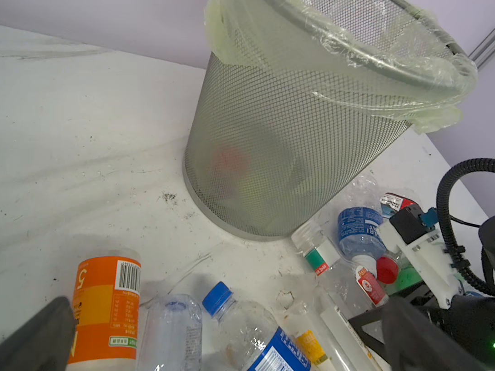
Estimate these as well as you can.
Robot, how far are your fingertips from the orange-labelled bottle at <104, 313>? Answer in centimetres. 21.1cm
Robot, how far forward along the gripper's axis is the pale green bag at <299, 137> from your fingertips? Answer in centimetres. 20.2cm
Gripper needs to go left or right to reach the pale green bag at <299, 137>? Right
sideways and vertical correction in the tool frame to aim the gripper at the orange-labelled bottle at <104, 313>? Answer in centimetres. Left: 10.6cm, down: 14.8cm
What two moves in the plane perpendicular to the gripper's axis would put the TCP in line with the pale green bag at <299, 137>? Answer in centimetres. Right: 6.4cm, down: 4.2cm
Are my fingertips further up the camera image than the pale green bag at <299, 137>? No
